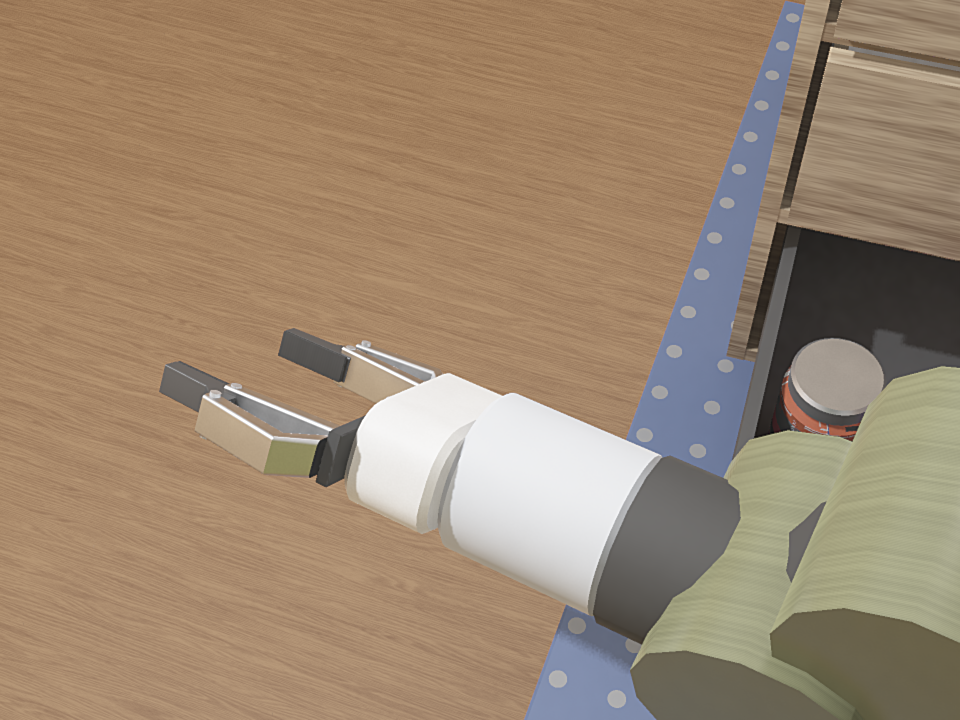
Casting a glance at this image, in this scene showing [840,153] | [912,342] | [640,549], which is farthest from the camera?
[912,342]

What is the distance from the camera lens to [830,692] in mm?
481

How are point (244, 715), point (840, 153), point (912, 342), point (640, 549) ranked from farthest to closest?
point (244, 715) → point (912, 342) → point (840, 153) → point (640, 549)

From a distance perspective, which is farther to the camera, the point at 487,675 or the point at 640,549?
the point at 487,675

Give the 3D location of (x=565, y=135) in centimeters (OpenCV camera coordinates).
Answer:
(14.1, -37.0, 231.3)

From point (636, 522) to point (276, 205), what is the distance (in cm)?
176.9

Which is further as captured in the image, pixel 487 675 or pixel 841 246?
pixel 487 675

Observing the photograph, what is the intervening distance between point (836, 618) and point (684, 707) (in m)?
0.11

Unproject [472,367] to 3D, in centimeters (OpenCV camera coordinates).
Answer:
(-1.1, 1.1, 204.2)

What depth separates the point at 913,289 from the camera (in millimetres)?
994

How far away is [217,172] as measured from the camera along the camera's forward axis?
227.3cm

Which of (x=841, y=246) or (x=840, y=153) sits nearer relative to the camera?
(x=840, y=153)

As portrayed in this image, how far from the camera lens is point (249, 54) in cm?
243.5

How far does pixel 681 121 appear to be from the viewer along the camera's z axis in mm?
2328

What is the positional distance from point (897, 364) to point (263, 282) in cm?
133.9

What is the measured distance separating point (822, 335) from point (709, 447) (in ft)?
0.39

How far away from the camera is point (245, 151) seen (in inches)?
90.55

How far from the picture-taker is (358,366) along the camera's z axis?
0.66m

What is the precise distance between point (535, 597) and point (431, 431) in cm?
130.7

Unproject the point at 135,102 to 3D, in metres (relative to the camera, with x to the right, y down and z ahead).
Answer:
(-0.582, -0.435, 2.369)

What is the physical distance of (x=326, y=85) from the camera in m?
2.39

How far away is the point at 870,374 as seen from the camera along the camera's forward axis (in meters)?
0.83

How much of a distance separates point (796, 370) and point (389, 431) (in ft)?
1.16
